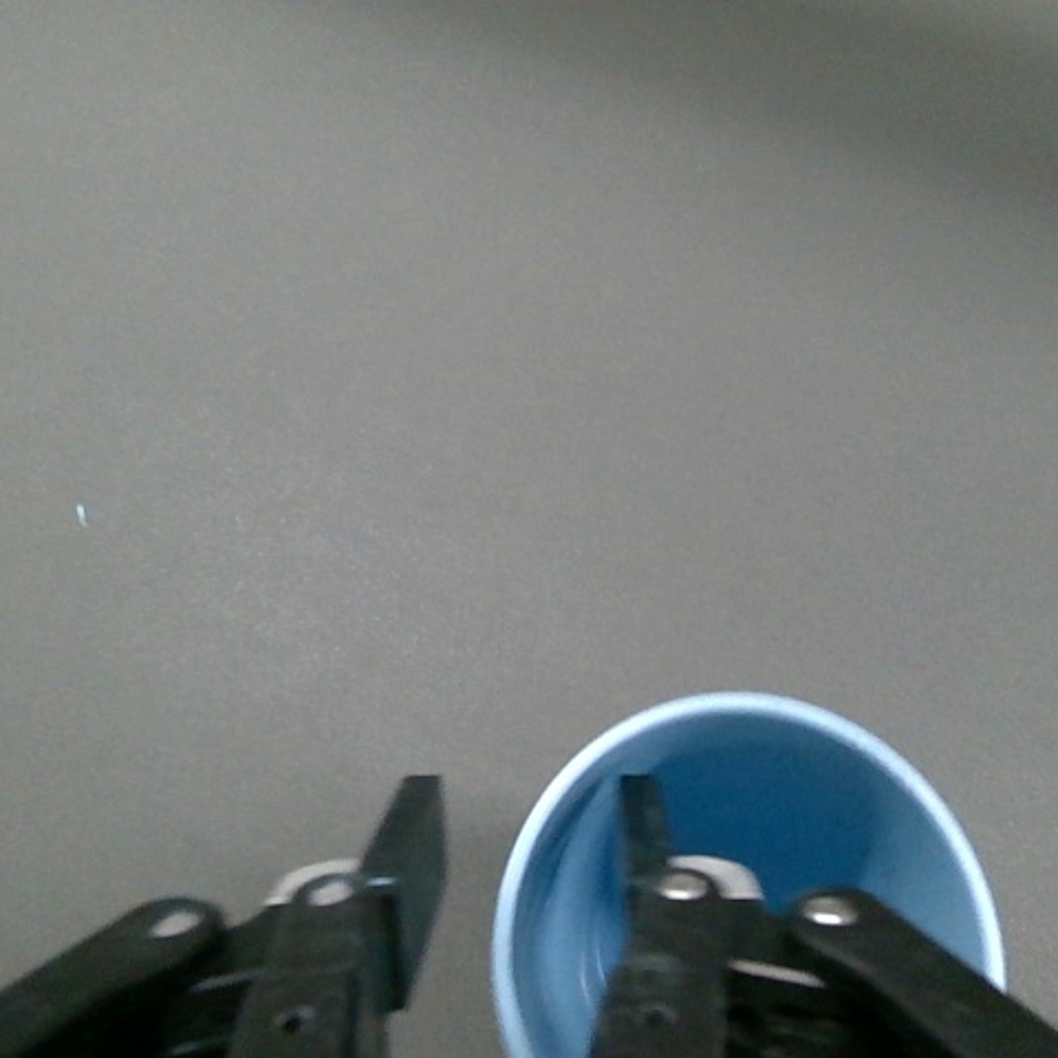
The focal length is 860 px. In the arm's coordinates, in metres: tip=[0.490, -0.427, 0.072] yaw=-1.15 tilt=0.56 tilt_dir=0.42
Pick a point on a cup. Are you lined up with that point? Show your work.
Cup: pixel (799, 770)
Where the gripper would land: (534, 867)
Offset right in the image ≈ 0.059 m
Offset up in the image ≈ 0.021 m
Image right, in the arm's axes = (cos(yaw), sin(yaw)) = (cos(-1.15), sin(-1.15)) = (0.408, -0.913)
Image up, in the arm's axes = (-sin(yaw), cos(yaw)) = (0.913, 0.408)
Move = offset right * image right + offset up * image up = 0.059 * (0.408, -0.913) + 0.021 * (0.913, 0.408) = (0.043, -0.045) m
New position = tip + move = (0.490, -0.427) + (0.043, -0.045) = (0.533, -0.472) m
Distance to move = sqrt(0.043^2 + (-0.045)^2) = 0.062 m
Lined up (within 0.02 m)? 0.062 >= 0.02, so no
